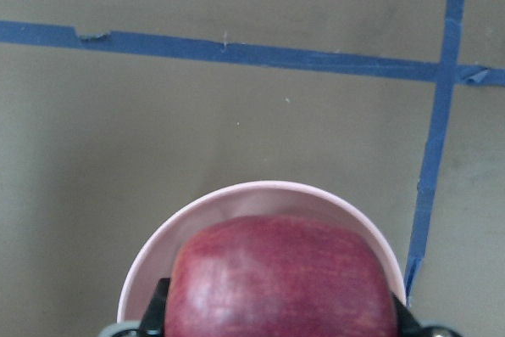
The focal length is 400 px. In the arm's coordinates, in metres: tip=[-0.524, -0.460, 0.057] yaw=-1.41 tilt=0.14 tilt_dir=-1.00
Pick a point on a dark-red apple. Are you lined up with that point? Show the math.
Dark-red apple: at (280, 320)
Going straight down, the gripper lands at: (269, 298)
Offset right in the image ≈ -0.006 m (as if seen from straight overhead; perspective puts the point's pixel right of the landing spot)
Offset up in the image ≈ 0.015 m (as if seen from straight overhead; perspective puts the point's pixel below the landing spot)
Image right, in the arm's axes = (cos(yaw), sin(yaw)) = (cos(-1.41), sin(-1.41)) = (0.160, -0.987)
Image up, in the arm's axes = (-sin(yaw), cos(yaw)) = (0.987, 0.160)
Move = offset right × image right + offset up × image up = -0.006 × (0.160, -0.987) + 0.015 × (0.987, 0.160) = (0.014, 0.008) m
Target = tip + move = (-0.524, -0.460) + (0.014, 0.008) = (-0.510, -0.452) m
Length of the move = √(0.014² + 0.008²) = 0.016 m
Lined up (within 0.02 m)? 0.016 < 0.02, so yes
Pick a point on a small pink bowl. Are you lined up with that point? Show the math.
Small pink bowl: at (257, 197)
Going straight down, the gripper lands at: (269, 298)
Offset right in the image ≈ 0.000 m
Offset up in the image ≈ 0.036 m
Image right, in the arm's axes = (cos(yaw), sin(yaw)) = (cos(-1.41), sin(-1.41)) = (0.160, -0.987)
Image up, in the arm's axes = (-sin(yaw), cos(yaw)) = (0.987, 0.160)
Move = offset right × image right + offset up × image up = 0.000 × (0.160, -0.987) + 0.036 × (0.987, 0.160) = (0.036, 0.006) m
Target = tip + move = (-0.524, -0.460) + (0.036, 0.006) = (-0.488, -0.454) m
Length of the move = √(0.036² + 0.006²) = 0.036 m
Lined up (within 0.02 m)? 0.036 ≥ 0.02, so no
